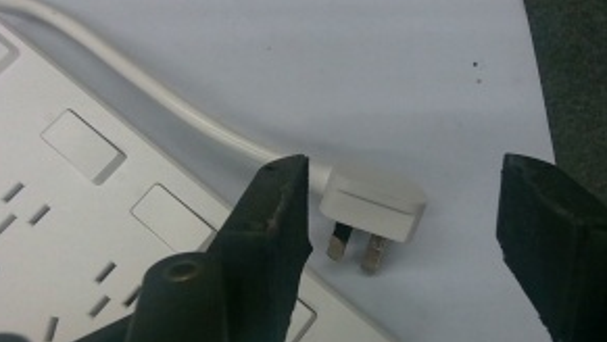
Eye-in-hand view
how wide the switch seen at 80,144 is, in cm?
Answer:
about 1.3 cm
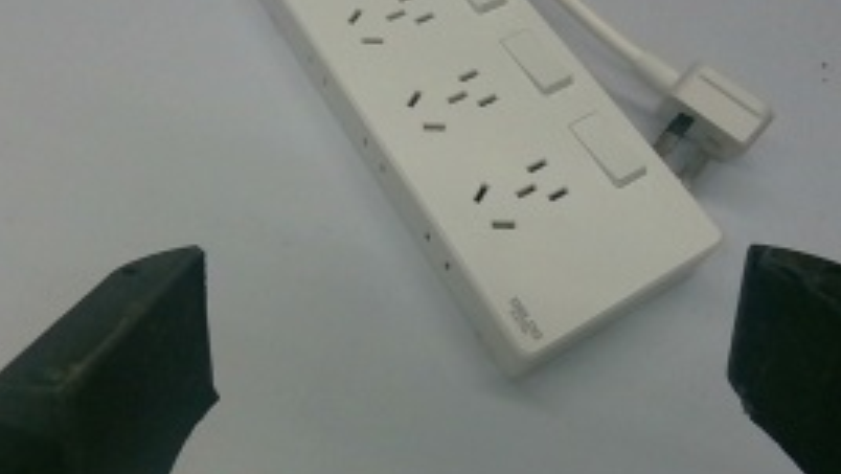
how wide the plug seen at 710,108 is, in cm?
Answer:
about 2.4 cm
